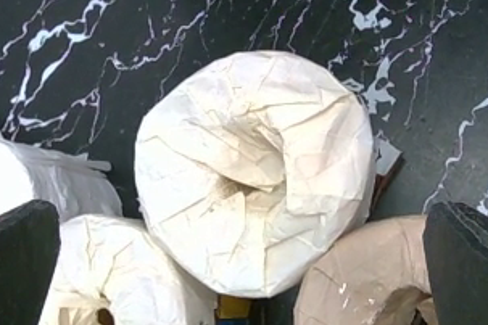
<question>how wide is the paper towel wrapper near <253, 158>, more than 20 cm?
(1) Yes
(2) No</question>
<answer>2</answer>
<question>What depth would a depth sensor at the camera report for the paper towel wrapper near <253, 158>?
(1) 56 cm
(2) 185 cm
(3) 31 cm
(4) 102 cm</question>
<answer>3</answer>
